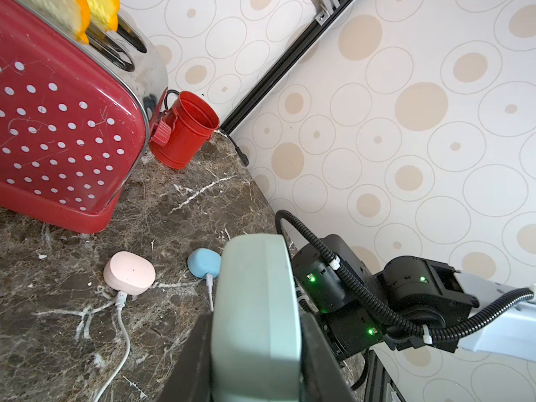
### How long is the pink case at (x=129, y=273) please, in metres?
I'd guess 0.059m.

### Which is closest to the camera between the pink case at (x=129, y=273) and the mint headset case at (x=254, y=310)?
The mint headset case is closer.

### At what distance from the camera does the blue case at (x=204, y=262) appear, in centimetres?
Maybe 41.6cm.

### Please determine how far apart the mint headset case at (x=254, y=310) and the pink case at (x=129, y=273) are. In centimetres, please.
That's roughly 29.4cm.

